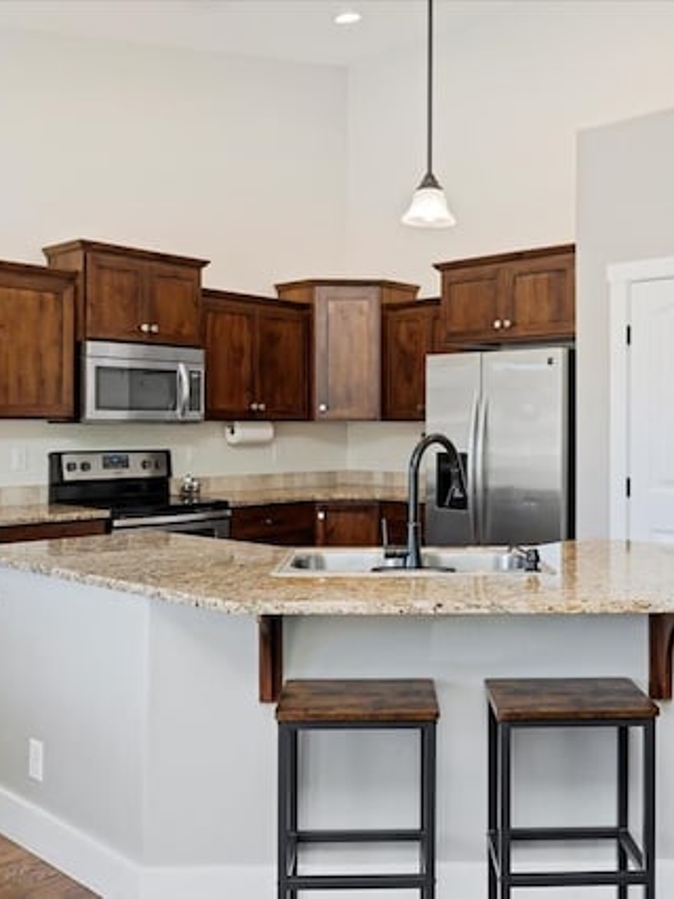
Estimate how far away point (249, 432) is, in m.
6.227
